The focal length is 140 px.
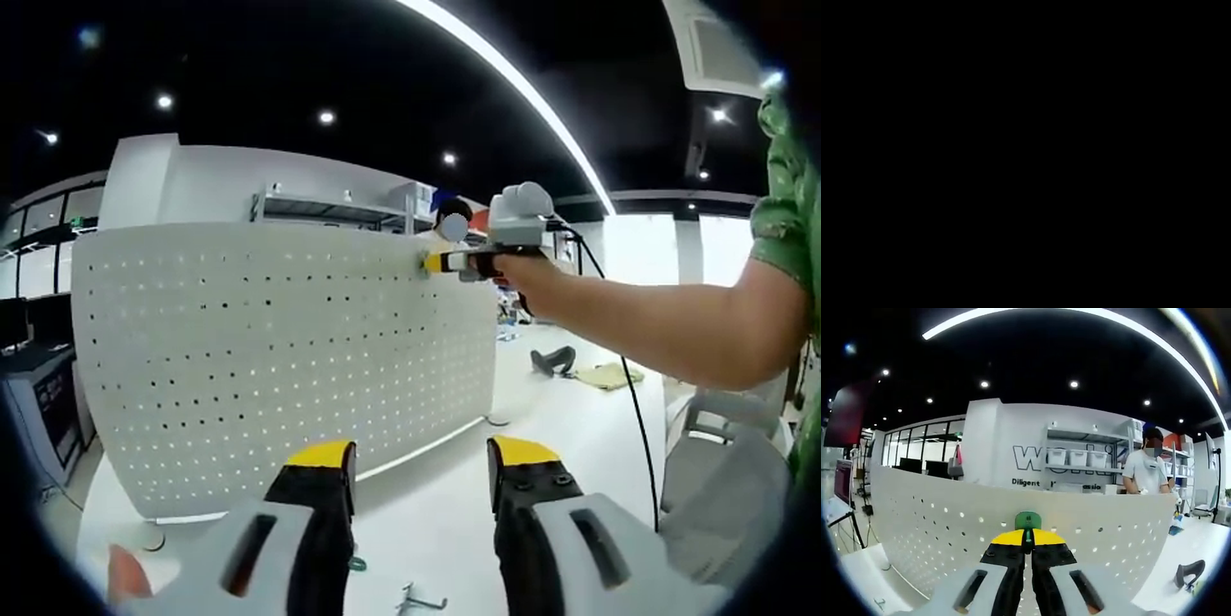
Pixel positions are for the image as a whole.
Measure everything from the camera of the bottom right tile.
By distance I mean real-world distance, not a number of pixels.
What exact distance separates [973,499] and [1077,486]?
2158 millimetres

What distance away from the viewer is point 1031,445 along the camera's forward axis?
2596 mm

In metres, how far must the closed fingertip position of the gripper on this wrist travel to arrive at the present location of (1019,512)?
0.022

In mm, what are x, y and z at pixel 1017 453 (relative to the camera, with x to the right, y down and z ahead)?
(-207, -250, 2614)

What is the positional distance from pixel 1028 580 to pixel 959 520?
114mm

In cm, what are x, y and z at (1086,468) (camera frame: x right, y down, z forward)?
(86.7, 2.8, 190.7)

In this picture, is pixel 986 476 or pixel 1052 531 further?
pixel 986 476

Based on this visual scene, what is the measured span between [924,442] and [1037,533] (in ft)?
15.931

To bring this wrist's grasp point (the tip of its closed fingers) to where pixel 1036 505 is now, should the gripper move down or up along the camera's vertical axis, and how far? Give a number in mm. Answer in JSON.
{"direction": "up", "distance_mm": 18}

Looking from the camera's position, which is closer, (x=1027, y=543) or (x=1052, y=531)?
(x=1027, y=543)

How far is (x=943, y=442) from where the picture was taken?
10.948 feet

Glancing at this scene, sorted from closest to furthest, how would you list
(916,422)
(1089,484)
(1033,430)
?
(1089,484) → (1033,430) → (916,422)

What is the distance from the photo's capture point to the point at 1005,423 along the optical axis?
8.808 ft

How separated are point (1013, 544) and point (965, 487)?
85mm

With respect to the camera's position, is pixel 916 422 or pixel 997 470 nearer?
pixel 997 470

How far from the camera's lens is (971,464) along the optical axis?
2441mm

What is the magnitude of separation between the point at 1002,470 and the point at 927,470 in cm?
248.3

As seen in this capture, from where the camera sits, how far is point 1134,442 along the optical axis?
5.921 ft

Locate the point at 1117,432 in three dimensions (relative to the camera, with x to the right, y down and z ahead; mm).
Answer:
(1953, -746, 2438)

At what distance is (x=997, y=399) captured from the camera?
2.498 metres

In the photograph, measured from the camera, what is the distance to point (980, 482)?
2411 mm

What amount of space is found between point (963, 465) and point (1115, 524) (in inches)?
106.61

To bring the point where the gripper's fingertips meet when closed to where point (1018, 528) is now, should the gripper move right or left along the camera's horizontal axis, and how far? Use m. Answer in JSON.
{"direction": "left", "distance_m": 0.021}

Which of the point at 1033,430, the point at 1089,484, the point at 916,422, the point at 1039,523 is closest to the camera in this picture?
the point at 1039,523

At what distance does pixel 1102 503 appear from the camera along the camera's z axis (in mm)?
120

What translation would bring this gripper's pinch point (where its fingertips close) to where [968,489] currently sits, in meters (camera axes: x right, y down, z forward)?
(-0.077, -0.030, 0.009)

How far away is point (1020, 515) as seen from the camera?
0.401 ft
